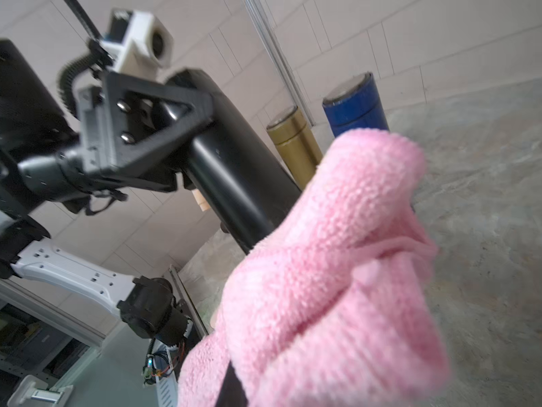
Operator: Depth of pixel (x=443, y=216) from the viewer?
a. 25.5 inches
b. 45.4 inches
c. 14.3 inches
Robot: c
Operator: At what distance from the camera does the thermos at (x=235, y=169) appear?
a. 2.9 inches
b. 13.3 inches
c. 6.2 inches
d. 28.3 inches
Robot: c
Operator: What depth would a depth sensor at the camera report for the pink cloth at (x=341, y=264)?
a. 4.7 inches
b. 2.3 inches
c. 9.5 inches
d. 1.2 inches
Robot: b
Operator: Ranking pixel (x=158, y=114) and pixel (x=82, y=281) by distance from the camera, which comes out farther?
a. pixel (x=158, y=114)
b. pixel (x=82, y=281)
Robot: b
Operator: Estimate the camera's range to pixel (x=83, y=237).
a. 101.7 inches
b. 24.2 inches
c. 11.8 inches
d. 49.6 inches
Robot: b
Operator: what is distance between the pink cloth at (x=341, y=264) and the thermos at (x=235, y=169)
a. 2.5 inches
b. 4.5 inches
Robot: b
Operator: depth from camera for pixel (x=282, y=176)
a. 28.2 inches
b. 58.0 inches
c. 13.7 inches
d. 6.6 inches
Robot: d
